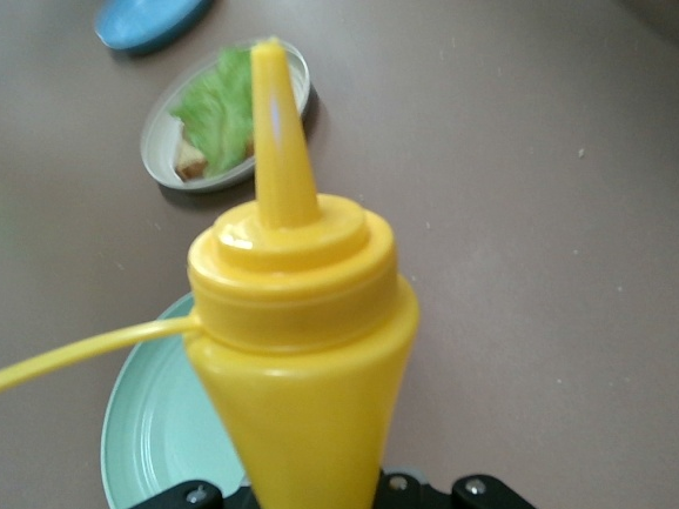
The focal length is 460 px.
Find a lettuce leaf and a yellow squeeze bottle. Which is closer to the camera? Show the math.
Lettuce leaf: at (214, 111), depth ≈ 44.8 cm
Yellow squeeze bottle: at (308, 310), depth ≈ 7.4 cm
Comparison: 7.4 < 44.8
Closer: yellow squeeze bottle
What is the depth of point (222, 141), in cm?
43.8
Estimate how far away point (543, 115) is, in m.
0.363
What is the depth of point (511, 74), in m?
0.394
